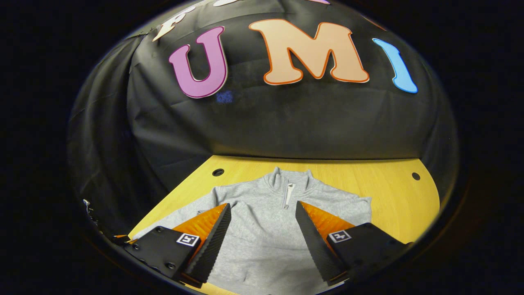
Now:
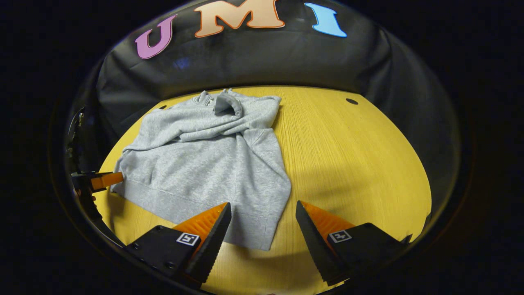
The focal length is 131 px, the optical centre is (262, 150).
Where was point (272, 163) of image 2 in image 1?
out of view
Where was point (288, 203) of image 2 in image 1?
out of view
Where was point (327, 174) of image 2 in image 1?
out of view
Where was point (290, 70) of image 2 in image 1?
[370, 144]
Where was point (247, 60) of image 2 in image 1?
[329, 130]
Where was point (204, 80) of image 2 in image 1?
[272, 146]
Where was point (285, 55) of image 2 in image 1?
[368, 125]
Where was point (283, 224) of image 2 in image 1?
out of view
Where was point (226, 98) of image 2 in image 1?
hidden
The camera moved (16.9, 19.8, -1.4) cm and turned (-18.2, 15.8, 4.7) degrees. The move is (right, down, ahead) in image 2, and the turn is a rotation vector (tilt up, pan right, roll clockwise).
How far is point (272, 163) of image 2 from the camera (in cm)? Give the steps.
In image 1: out of view, so can't triangulate
Depth by eye ≈ 20.4 cm
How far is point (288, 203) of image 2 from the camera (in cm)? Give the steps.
In image 1: out of view, so can't triangulate
Depth by eye ≈ 16.5 cm
